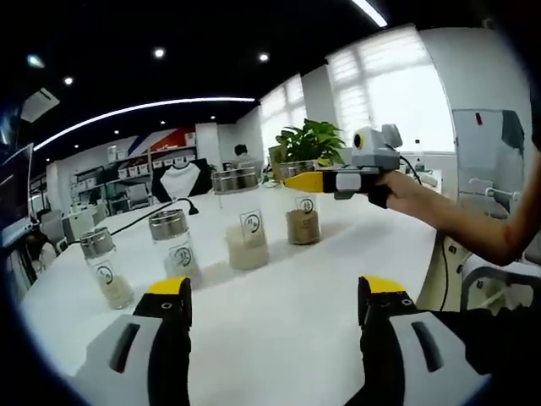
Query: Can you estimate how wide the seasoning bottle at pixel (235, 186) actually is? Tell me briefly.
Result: Approximately 45mm.
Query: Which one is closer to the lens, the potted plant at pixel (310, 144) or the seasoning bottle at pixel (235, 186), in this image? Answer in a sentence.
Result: I'd say the seasoning bottle.
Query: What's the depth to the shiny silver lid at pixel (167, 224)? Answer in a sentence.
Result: Its depth is about 154mm.
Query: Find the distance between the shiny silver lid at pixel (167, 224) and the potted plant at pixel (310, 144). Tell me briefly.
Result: About 832mm.
